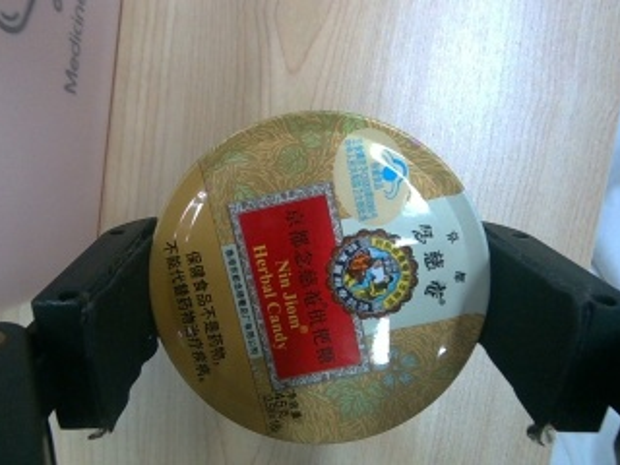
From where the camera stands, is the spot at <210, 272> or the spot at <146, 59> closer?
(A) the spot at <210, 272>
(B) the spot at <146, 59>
A
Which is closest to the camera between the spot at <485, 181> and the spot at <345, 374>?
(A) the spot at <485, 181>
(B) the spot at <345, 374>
B
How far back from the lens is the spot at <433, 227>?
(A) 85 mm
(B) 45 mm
A
